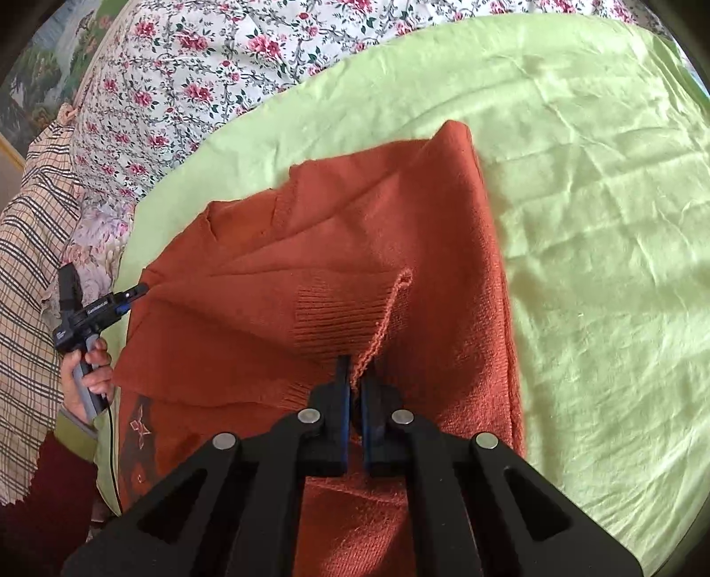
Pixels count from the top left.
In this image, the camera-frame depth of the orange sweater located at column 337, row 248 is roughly 0.181 m.
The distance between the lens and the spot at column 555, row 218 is 0.112 m.
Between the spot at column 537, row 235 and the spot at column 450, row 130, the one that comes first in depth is the spot at column 537, row 235.
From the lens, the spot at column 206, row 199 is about 0.345 m away.
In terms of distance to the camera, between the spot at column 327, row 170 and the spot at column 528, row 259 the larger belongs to the spot at column 327, row 170.
